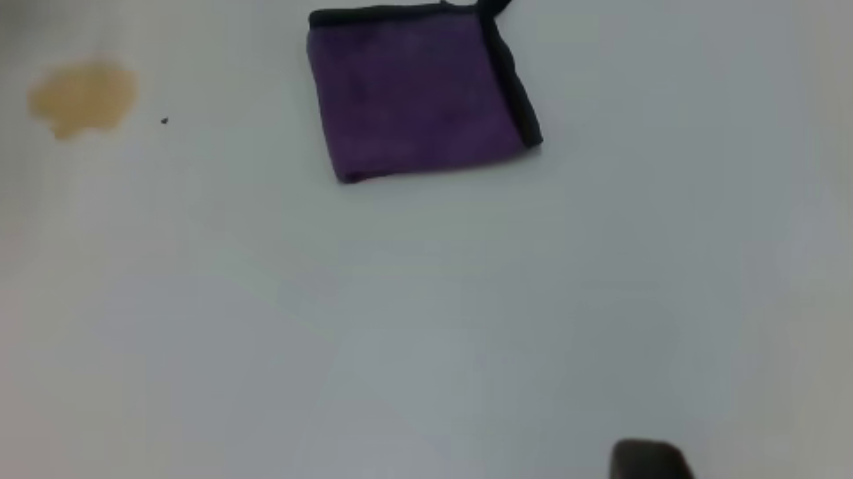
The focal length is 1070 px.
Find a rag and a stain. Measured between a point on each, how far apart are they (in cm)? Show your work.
Rag: at (414, 99), depth ≈ 58.9 cm
Stain: at (80, 99), depth ≈ 59.3 cm
Offset in the image plane ≈ 18.3 cm
Depth offset = 59.3 - 58.9 = 0.4 cm
Distance = √(offset in the image plane² + depth offset²) = √(18.3² + 0.4²) = 18.3 cm
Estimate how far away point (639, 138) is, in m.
0.581
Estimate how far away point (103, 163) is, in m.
0.571
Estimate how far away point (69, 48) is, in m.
0.612
